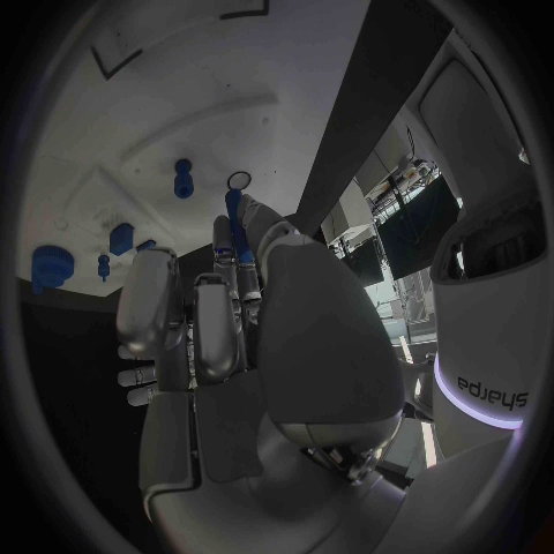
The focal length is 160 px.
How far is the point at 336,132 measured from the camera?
0.121 m

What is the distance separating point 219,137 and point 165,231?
0.353 ft

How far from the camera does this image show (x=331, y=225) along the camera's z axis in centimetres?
143.2

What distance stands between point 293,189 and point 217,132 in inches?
4.87

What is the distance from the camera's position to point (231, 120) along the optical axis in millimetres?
78

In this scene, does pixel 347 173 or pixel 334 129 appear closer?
pixel 334 129

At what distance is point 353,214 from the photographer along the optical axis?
1.343 meters

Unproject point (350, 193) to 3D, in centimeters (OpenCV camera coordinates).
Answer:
(76.3, -65.6, 134.9)

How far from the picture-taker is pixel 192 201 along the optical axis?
128 mm

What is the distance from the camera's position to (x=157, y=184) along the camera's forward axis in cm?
9.2

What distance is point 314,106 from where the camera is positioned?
0.091m

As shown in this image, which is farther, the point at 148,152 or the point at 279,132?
the point at 279,132

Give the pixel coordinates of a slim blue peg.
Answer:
(232, 217)

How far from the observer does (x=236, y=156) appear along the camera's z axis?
10.6 centimetres

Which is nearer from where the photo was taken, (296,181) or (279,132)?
(279,132)

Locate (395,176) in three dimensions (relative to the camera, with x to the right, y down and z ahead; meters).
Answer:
(0.756, -0.497, 0.711)

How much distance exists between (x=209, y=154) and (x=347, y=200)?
154.5 centimetres

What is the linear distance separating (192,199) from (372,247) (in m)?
1.620
